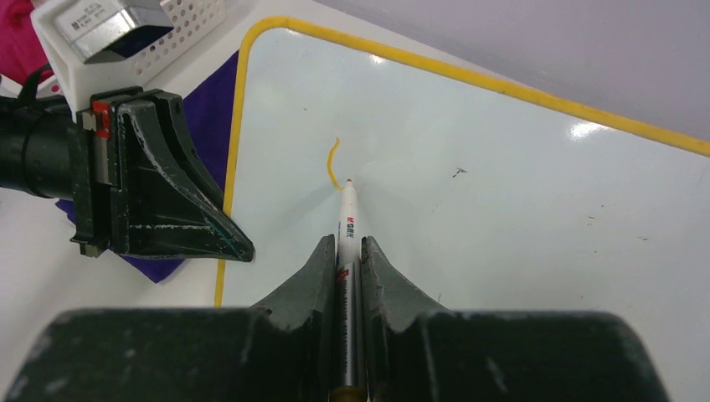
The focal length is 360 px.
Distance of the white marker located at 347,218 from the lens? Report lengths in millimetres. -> 167 mm
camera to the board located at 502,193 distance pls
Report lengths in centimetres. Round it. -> 19 cm
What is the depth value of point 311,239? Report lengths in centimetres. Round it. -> 24 cm
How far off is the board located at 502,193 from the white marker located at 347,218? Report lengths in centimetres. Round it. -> 9 cm
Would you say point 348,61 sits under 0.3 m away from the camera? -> yes
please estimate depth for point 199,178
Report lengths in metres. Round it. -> 0.25 m
